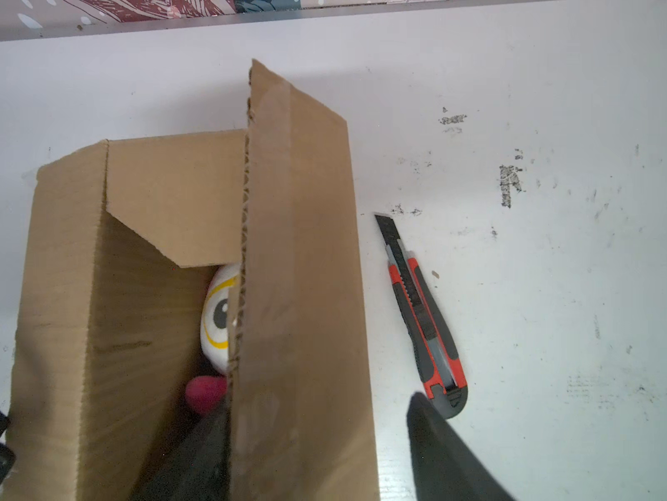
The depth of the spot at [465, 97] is 331 mm.
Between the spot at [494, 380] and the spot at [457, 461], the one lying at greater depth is the spot at [494, 380].
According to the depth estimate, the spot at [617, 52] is 340 mm from the camera.
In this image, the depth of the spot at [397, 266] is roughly 292 mm.
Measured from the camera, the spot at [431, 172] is 317 mm away.
